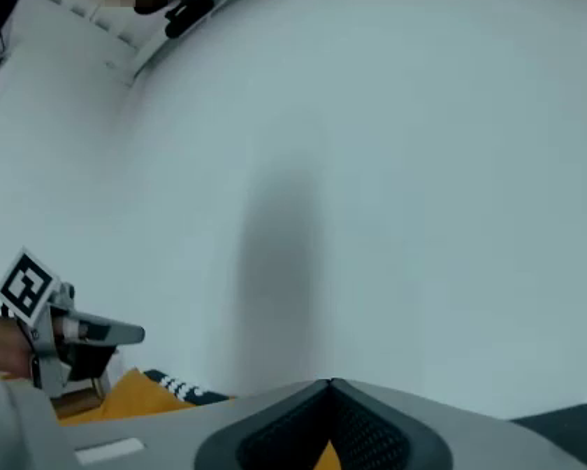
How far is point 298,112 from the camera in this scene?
21.78 inches

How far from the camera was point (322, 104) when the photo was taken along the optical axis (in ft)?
1.710

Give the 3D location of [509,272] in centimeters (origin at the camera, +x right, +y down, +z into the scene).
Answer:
(37.8, 4.7, 25.2)

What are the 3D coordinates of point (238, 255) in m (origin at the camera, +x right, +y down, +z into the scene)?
(-0.147, 0.051, 0.566)

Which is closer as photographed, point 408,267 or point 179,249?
point 408,267

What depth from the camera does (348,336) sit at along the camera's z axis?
382 millimetres

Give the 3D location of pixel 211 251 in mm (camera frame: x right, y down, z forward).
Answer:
(-242, 42, 625)

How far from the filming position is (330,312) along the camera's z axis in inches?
16.19

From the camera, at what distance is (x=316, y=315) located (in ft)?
1.398

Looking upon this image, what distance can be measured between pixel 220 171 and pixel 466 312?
2.408 feet

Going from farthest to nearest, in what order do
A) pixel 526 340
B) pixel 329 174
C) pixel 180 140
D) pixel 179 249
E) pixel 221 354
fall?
1. pixel 180 140
2. pixel 179 249
3. pixel 221 354
4. pixel 329 174
5. pixel 526 340

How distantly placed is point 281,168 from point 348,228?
23.9 centimetres

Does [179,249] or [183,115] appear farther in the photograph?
[183,115]

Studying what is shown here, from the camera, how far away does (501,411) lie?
0.612 ft

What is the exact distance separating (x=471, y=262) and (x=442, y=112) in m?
0.326

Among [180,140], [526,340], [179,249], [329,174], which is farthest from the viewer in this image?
[180,140]

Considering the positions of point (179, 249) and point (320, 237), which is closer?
point (320, 237)

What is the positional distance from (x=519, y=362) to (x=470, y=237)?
263 mm

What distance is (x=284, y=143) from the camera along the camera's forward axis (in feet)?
1.817

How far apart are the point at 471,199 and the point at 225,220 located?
597 mm

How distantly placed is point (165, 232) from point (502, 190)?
0.999m

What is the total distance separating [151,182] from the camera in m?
0.914

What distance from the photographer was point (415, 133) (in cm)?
39.0
